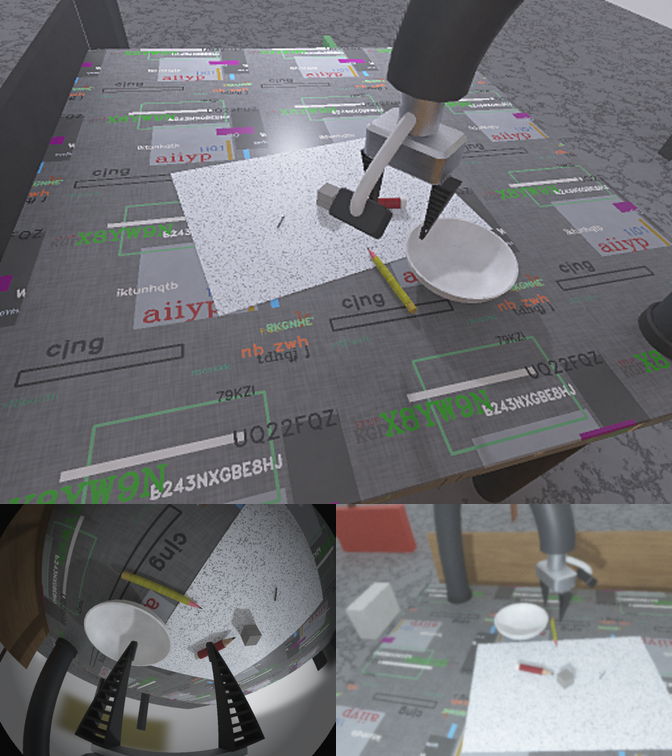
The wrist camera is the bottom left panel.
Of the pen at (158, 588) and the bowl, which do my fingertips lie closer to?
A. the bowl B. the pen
B. the pen
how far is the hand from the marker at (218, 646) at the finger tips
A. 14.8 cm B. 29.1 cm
A. 14.8 cm
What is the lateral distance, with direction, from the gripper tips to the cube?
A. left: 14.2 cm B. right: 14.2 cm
B. right: 14.2 cm
